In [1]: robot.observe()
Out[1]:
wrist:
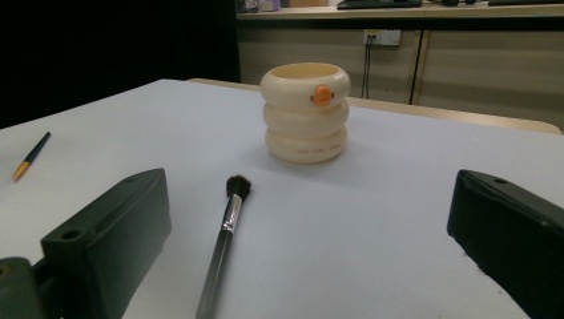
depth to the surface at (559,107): 1222 mm
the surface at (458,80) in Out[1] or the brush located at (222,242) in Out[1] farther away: the surface at (458,80) in Out[1]
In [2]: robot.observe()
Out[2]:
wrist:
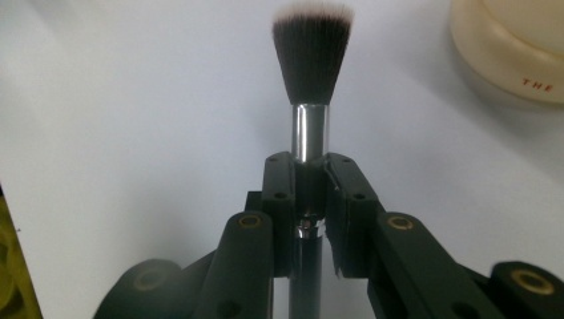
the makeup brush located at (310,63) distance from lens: 78 mm
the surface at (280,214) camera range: 73 mm
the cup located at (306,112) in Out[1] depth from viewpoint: 311 mm
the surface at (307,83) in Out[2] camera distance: 80 mm
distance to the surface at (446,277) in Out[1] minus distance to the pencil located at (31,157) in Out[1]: -186 mm
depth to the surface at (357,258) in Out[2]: 74 mm
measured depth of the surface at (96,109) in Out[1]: 564 mm
